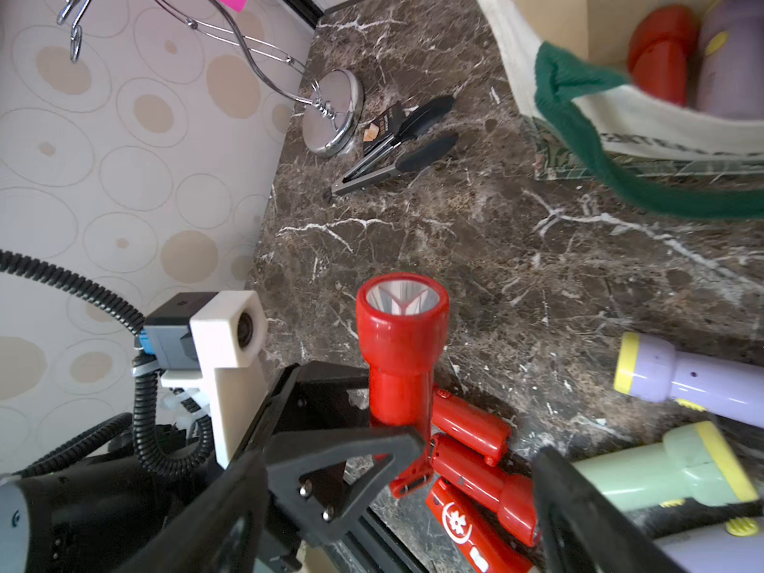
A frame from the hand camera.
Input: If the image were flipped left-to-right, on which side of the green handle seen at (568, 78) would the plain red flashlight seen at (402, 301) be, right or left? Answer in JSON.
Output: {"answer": "right"}
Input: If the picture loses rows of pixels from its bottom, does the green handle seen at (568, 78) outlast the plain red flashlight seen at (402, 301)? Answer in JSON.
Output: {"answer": "yes"}
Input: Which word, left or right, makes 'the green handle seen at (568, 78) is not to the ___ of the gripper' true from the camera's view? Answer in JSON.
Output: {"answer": "left"}
